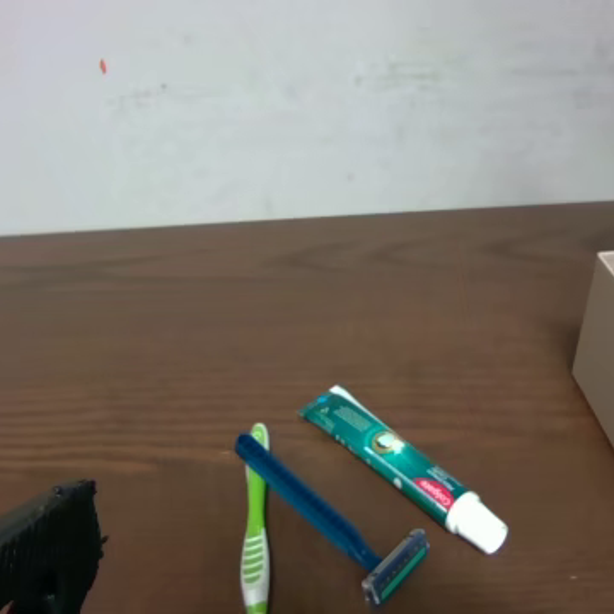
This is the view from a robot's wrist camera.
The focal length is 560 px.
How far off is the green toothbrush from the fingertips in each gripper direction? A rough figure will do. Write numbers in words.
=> Left by two inches, down by five inches, forward by four inches
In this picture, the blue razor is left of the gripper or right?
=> Right
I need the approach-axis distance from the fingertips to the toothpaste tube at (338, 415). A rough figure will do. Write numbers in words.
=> Eight inches
